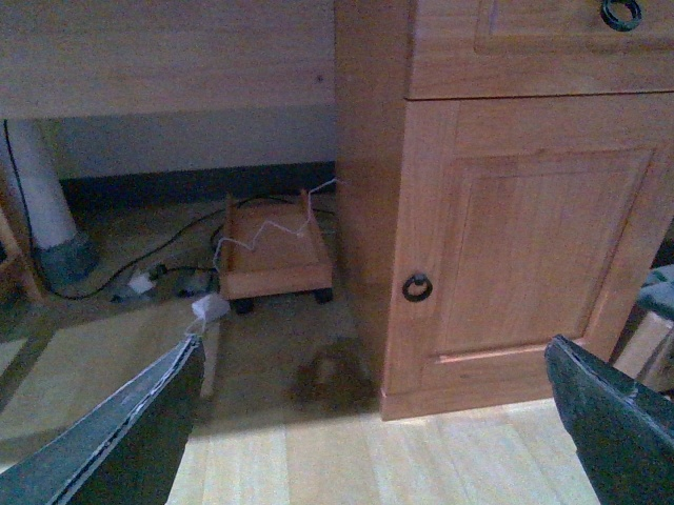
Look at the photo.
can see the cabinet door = YES.
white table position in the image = No white table visible.
